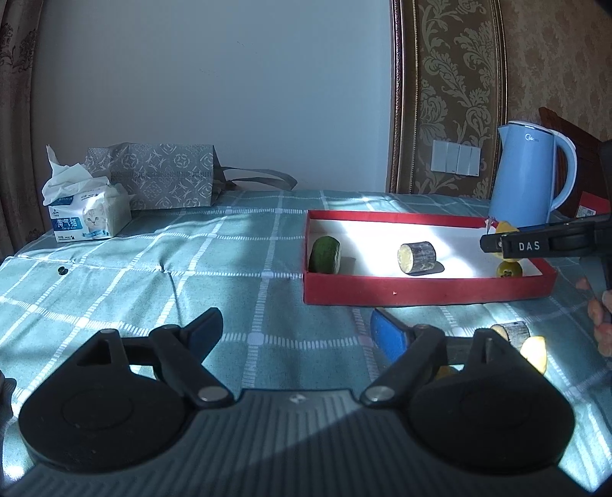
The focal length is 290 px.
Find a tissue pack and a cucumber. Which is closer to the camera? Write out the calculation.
Tissue pack: at (94, 214), depth ≈ 36.3 cm
Cucumber: at (326, 247), depth ≈ 29.8 cm
Compare the depths: 29.8 < 36.3
Answer: cucumber
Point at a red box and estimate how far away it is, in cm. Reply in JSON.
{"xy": [373, 283], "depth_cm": 24.3}
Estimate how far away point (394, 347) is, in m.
0.107
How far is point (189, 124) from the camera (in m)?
0.715
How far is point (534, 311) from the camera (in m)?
0.231
